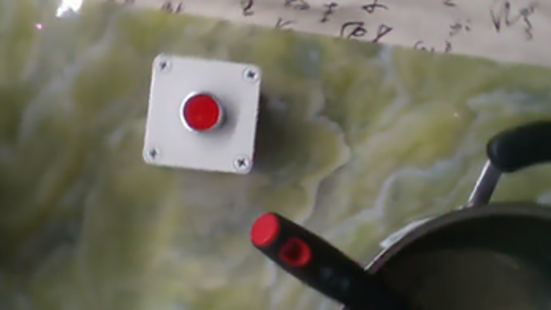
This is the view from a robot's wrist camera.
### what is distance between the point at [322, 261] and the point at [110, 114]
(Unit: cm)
I get 24.1 cm.

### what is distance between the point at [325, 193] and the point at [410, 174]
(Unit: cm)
I get 6.9 cm.

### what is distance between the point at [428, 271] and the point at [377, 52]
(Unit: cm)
I get 17.4 cm.

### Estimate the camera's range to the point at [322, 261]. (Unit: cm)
It's roughly 39.5 cm from the lens.

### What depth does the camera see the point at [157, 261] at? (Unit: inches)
It's 21.8 in away.

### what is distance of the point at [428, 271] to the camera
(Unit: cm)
Maybe 54.7 cm.

